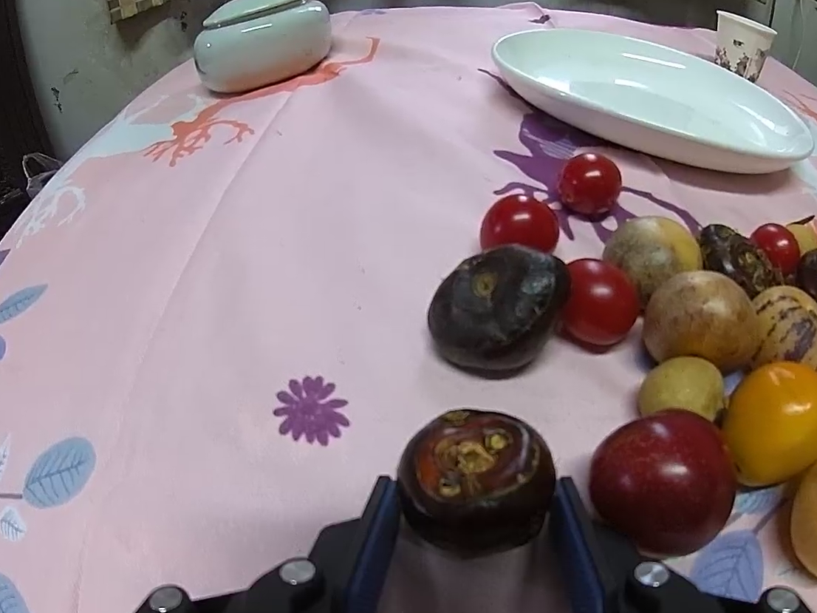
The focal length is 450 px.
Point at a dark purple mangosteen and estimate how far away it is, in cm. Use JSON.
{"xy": [476, 488], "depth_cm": 10.5}
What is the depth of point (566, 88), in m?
0.30
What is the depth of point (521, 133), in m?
0.25
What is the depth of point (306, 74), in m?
0.33
